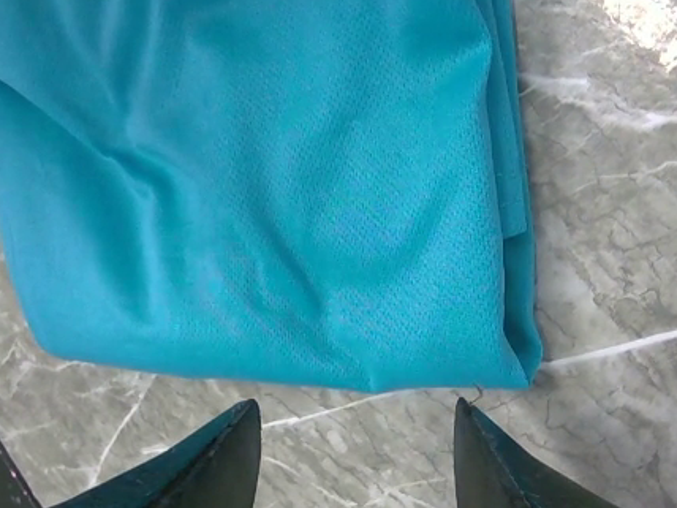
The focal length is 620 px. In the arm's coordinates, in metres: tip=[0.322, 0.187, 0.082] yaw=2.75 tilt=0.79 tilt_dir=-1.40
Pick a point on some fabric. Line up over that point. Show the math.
Fabric: at (260, 162)
Spot straight below the gripper: (430, 372)
Gap right in the image: about -0.056 m
Gap up in the image: about 0.062 m
Image right, in the arm's axes = (cos(yaw), sin(yaw)) = (cos(2.75), sin(2.75)) = (-0.924, 0.382)
Image up, in the arm's axes = (-sin(yaw), cos(yaw)) = (-0.382, -0.924)
Move = gap right * image right + gap up * image up = -0.056 * (-0.924, 0.382) + 0.062 * (-0.382, -0.924) = (0.028, -0.079) m
New position = tip + move = (0.322, 0.187) + (0.028, -0.079) = (0.350, 0.108) m
Length of the move = sqrt(0.028^2 + (-0.079)^2) = 0.084 m
Lined up to begin with (within 0.02 m)? 0.084 >= 0.02, so no
